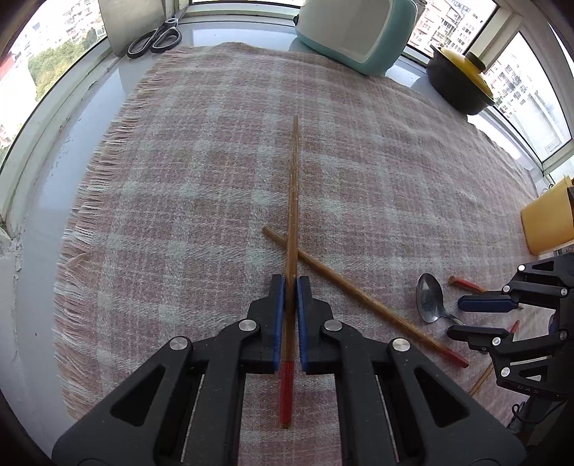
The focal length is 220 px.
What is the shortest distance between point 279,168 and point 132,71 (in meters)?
0.247

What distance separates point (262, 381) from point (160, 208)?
0.125 meters

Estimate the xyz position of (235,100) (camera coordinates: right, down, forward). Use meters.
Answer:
(-0.047, -0.112, 0.172)

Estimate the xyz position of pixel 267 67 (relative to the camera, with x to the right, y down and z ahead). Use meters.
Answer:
(-0.023, -0.178, 0.200)

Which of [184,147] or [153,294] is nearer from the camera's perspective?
[153,294]

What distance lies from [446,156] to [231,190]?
252 mm

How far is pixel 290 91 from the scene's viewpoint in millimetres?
189

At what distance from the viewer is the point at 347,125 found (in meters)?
0.185

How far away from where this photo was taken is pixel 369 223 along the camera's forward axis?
0.501 feet

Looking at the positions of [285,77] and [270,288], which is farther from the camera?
[285,77]

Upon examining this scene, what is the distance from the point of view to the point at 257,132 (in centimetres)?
16.2

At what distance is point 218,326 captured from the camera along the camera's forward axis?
11.1 cm

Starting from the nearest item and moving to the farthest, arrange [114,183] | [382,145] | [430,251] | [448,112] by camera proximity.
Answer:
1. [114,183]
2. [430,251]
3. [382,145]
4. [448,112]

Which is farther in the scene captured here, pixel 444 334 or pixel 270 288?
pixel 444 334

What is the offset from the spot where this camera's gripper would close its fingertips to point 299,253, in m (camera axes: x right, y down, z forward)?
(0.007, -0.018, 0.003)

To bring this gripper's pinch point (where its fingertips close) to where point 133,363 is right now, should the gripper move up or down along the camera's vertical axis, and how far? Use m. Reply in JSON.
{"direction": "down", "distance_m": 0.049}

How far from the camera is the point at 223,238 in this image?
129 mm

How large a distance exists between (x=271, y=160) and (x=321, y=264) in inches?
3.17

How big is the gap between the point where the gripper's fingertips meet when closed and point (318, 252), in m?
0.028

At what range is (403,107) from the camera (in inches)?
8.89

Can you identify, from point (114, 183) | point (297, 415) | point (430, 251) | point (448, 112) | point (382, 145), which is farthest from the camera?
point (448, 112)

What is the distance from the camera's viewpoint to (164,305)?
10.8 cm

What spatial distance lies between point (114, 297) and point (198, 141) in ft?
0.415

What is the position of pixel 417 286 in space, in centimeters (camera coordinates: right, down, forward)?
(9.4, 4.4, 13.6)

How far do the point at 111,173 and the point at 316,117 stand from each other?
7.12 inches

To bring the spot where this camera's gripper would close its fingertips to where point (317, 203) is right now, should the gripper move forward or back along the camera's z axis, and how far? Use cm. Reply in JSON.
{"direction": "forward", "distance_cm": 1.9}

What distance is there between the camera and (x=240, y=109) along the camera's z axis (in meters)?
0.169
